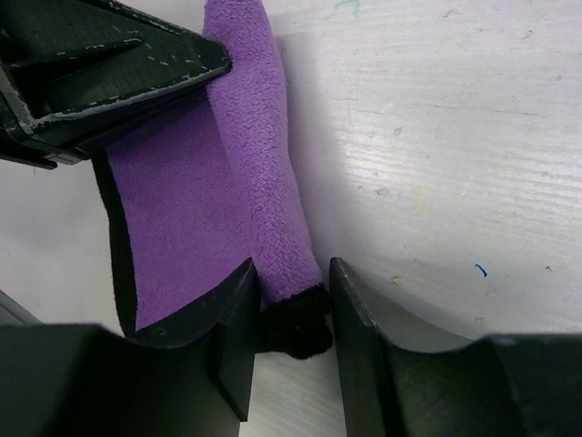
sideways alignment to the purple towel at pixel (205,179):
4.6 centimetres left
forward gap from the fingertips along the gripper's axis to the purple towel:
5.1 centimetres
